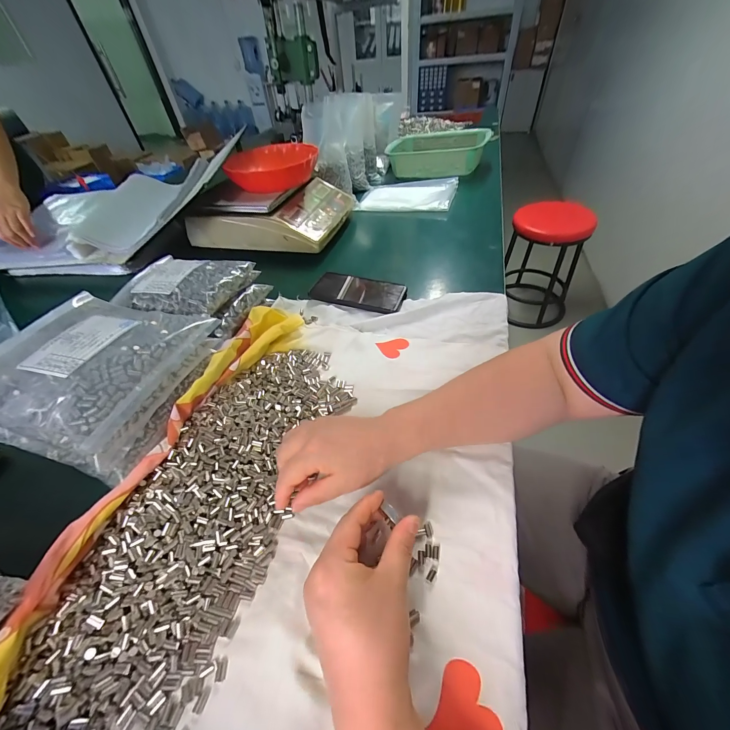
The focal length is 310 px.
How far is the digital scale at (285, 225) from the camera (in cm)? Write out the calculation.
Edge pixels: (191, 244), (352, 195)
Actual size across the line of sight ≈ 39.9 cm
Apparent size = √((352 − 191)² + (244 − 195)²) = 168 px
Depth = focal length × actual size ÷ apparent size = 310 × 39.9 ÷ 168 = 73.6 cm
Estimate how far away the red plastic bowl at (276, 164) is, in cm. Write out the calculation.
Edge pixels: (222, 169), (317, 158)
Actual size across the line of sight ≈ 21.6 cm
Apparent size = √((317 − 222)² + (169 − 158)²) = 96 px
Depth = focal length × actual size ÷ apparent size = 310 × 21.6 ÷ 96 = 69.8 cm
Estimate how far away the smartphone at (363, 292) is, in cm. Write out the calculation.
Edge pixels: (314, 284), (403, 301)
Actual size across the line of sight ≈ 15.8 cm
Apparent size = √((403 − 314)² + (301 − 284)²) = 91 px
Depth = focal length × actual size ÷ apparent size = 310 × 15.8 ÷ 91 = 53.8 cm
